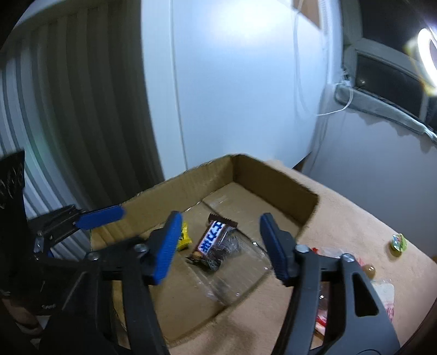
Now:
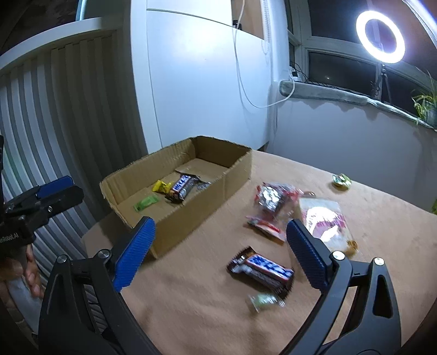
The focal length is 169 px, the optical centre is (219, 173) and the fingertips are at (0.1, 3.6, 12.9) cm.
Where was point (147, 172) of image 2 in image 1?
[161, 204]
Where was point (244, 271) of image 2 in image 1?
out of view
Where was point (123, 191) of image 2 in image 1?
[125, 231]
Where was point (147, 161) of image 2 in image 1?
[163, 190]
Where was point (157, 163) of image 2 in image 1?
[178, 192]
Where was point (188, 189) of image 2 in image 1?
[220, 248]
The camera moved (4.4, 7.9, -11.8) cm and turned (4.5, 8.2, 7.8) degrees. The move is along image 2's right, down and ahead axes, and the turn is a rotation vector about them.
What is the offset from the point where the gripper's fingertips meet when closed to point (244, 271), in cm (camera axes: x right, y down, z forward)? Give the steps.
Same point in image 1: out of view, so can't triangulate
Estimated depth ≈ 16.8 cm
Right of the camera ≈ 2.9 cm
Down from the camera ≈ 11.2 cm
From the fingertips = (right, down, depth) − fingertips = (2.9, 11.2, 16.8) − (0.1, 3.6, 12.9) = (2.8, 7.6, 3.9) cm
Between the fingers? no
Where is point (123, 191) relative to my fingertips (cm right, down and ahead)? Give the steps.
Same point in image 1: (125, 231)
Lens distortion: too large to triangulate
Estimated depth ≈ 29.2 cm
Right of the camera ≈ -18.8 cm
Down from the camera ≈ 3.6 cm
From the fingertips = (right, down, depth) − fingertips = (-18.8, 3.6, 29.2) − (0.1, 3.6, 12.9) = (-18.9, 0.0, 16.3) cm
Between the fingers? no
